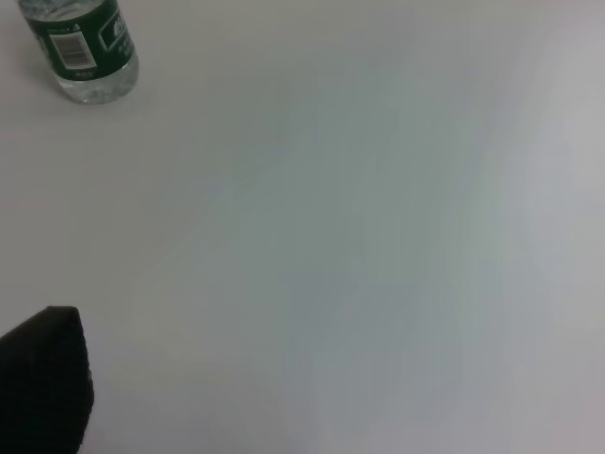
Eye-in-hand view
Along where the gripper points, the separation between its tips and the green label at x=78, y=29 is 34.5 centimetres.
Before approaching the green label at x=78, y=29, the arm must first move 16.7 centimetres to the left and 0.8 centimetres up.
